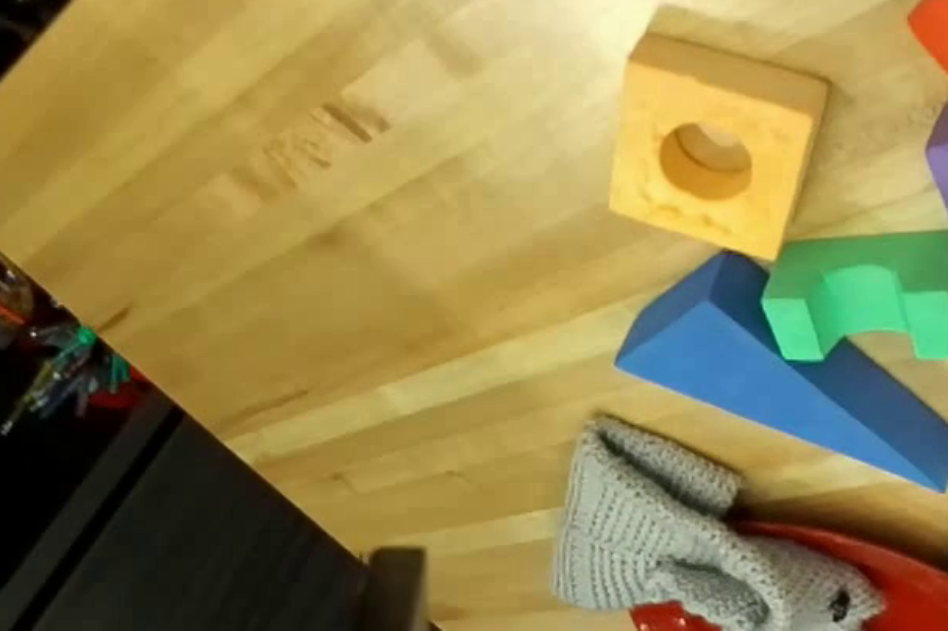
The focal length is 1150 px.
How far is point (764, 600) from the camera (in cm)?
63.5
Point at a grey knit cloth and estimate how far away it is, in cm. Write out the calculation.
Pixel: (647, 550)
Endpoints: (565, 501), (875, 613)
Apparent span = √((875 − 565)² + (613 − 501)²) = 330 px
Actual span ≈ 19.2 cm
Distance from the camera = focal length × actual span ÷ apparent span = 1150 × 19.2 ÷ 330 = 66.9 cm
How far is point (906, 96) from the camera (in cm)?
42.8
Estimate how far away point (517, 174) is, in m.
0.539
